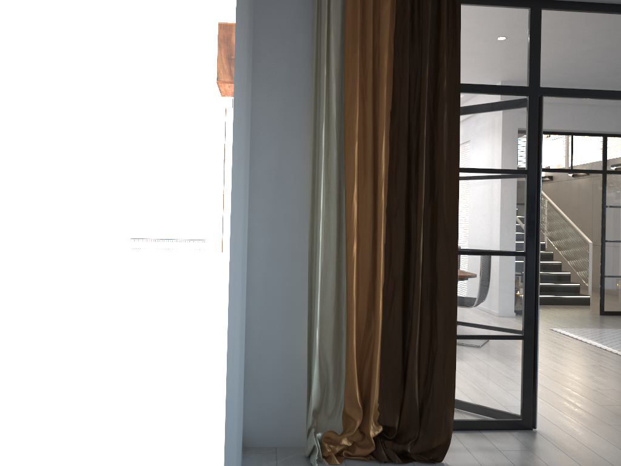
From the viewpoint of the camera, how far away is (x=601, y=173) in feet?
26.2

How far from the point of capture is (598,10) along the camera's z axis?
3414 millimetres

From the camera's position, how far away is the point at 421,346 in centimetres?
296

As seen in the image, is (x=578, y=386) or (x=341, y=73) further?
(x=578, y=386)

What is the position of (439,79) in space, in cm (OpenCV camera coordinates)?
(71, -77, 298)

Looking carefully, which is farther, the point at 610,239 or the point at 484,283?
the point at 610,239

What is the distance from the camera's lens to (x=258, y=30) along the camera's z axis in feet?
9.93

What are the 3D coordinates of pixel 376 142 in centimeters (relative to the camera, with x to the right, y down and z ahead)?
(37, -43, 301)

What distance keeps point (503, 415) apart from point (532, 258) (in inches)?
39.1

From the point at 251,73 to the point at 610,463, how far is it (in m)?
2.88

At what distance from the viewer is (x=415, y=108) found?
3031mm

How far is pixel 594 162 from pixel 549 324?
262cm

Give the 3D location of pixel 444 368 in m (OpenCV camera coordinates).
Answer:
(0.72, 0.80, 2.88)

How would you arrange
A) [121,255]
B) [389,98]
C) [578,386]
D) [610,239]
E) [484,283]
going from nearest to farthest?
[389,98]
[484,283]
[578,386]
[610,239]
[121,255]

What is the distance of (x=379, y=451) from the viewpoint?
112 inches

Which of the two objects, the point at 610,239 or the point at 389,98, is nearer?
the point at 389,98

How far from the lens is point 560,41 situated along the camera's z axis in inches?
134

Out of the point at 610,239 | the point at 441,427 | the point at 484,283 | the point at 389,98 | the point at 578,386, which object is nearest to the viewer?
the point at 441,427

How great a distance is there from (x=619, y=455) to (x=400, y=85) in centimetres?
241

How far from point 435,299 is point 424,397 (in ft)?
1.77

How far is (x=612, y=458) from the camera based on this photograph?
9.75ft

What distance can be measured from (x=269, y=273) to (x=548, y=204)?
29.1 feet

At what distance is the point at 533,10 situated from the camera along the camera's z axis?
3.38 metres
